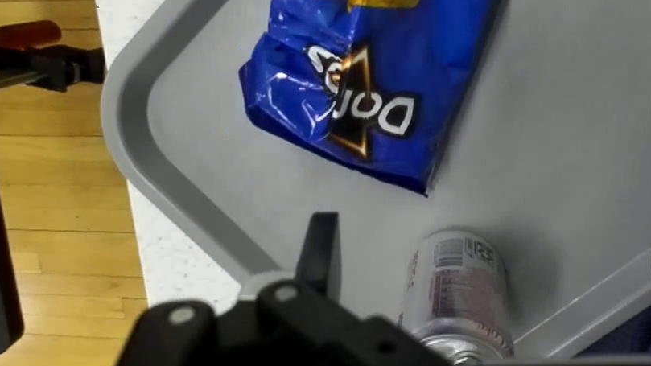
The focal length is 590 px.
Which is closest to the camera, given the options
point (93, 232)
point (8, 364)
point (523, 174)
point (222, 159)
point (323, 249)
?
point (323, 249)

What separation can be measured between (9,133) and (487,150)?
1352mm

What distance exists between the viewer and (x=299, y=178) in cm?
35.0

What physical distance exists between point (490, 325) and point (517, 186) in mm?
92

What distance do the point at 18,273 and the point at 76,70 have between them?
1.300m

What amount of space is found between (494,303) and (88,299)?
1431 mm

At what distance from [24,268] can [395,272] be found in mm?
1427

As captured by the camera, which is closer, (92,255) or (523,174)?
(523,174)

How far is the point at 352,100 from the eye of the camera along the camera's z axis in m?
0.269

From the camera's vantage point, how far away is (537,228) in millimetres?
331

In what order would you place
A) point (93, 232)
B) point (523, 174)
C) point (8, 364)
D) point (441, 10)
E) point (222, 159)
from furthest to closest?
1. point (8, 364)
2. point (93, 232)
3. point (222, 159)
4. point (523, 174)
5. point (441, 10)

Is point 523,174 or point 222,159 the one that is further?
point 222,159

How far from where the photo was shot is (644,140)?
0.989ft

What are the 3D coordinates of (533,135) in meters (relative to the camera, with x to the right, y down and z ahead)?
(0.114, -0.026, 0.313)

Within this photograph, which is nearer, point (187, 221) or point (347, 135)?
point (347, 135)

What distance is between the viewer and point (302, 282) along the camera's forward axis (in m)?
0.124

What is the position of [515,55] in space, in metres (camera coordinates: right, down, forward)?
(0.100, -0.067, 0.301)

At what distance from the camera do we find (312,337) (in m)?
0.100

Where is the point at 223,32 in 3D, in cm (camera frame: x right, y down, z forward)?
(-5.5, -8.3, 32.9)

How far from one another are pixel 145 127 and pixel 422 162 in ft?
0.542

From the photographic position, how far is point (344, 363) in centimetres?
9.1

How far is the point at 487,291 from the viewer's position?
29.1 centimetres

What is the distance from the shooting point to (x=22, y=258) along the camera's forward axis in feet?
5.037
